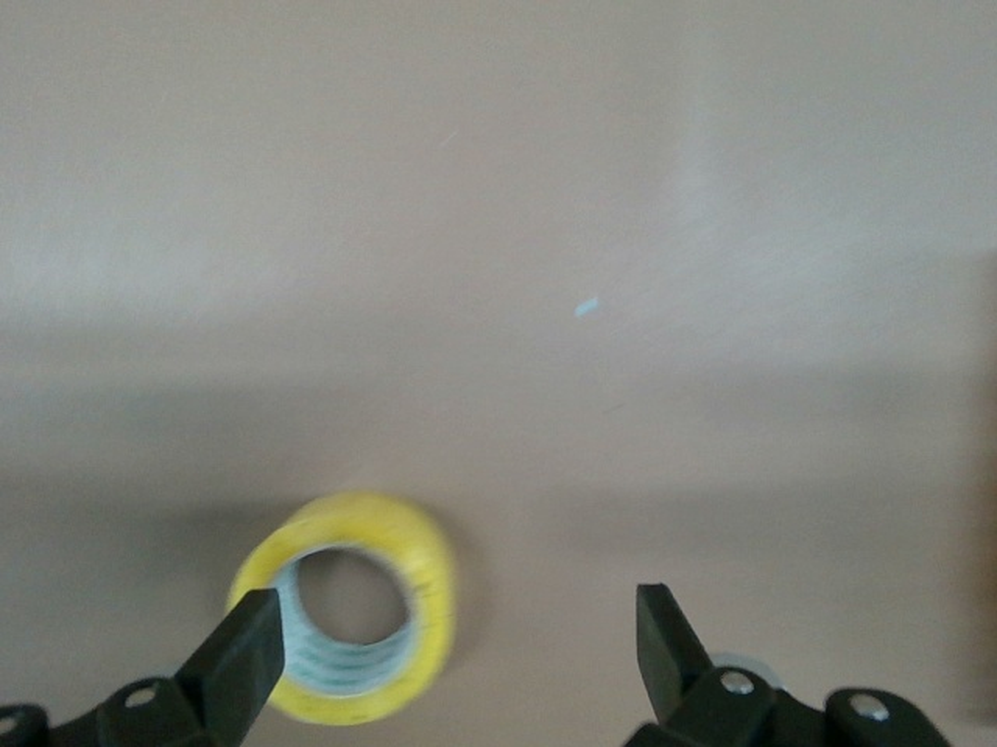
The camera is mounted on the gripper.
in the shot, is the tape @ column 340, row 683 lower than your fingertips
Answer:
Yes
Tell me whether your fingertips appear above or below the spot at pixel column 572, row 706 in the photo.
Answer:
Above
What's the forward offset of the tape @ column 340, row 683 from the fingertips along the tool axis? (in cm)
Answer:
13.4 centimetres
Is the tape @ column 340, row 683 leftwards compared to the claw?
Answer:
Yes
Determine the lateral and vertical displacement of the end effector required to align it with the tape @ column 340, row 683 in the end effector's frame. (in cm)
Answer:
Left: 7.2 centimetres, then down: 11.6 centimetres
